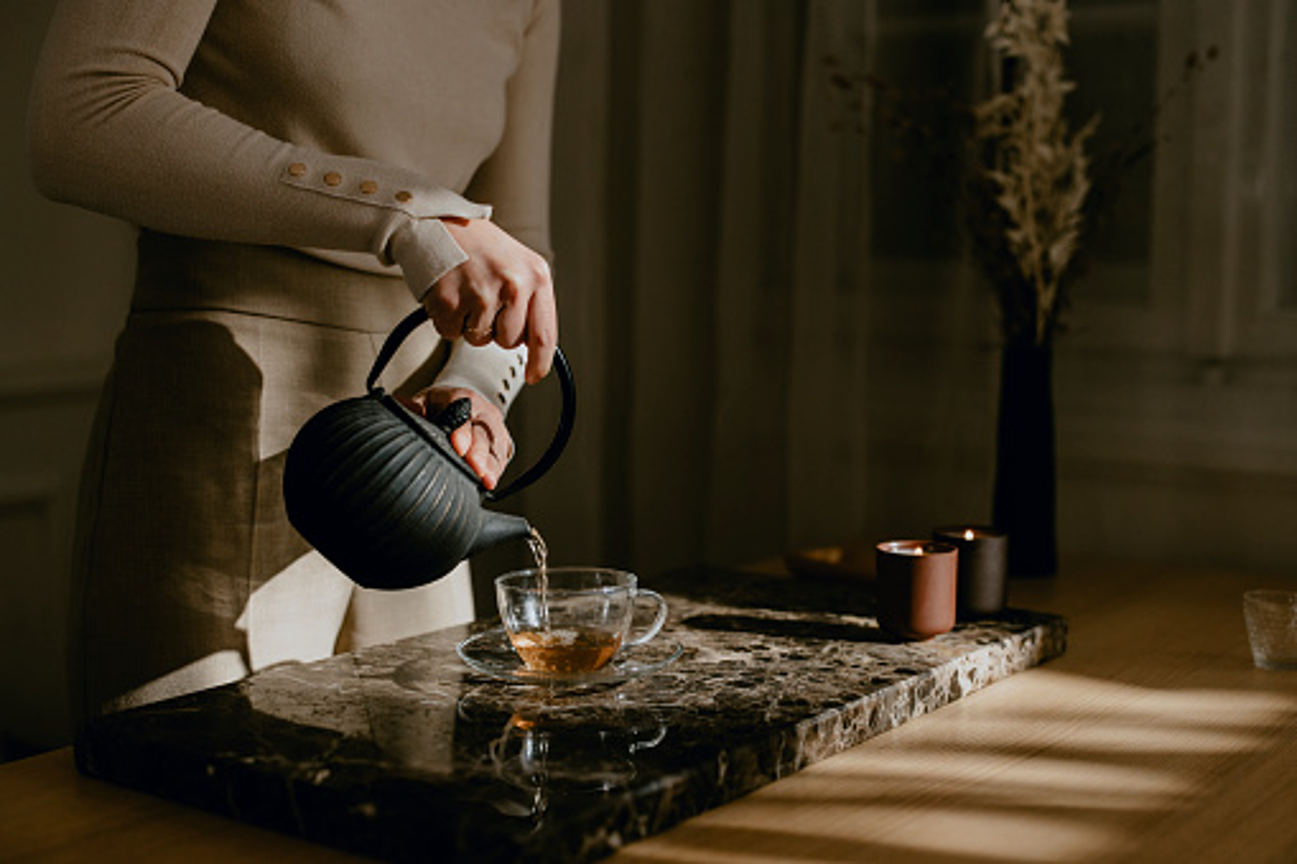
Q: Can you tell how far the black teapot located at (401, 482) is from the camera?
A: The depth is 1.479m.
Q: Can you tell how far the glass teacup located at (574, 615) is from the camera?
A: The depth is 1.576m.
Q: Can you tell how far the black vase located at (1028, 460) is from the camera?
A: The depth is 2.132m.
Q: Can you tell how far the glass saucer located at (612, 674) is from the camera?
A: The depth is 1.571m.
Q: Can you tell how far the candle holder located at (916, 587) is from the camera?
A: The depth is 1.687m.
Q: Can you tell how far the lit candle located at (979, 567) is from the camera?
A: The depth is 1.768m.
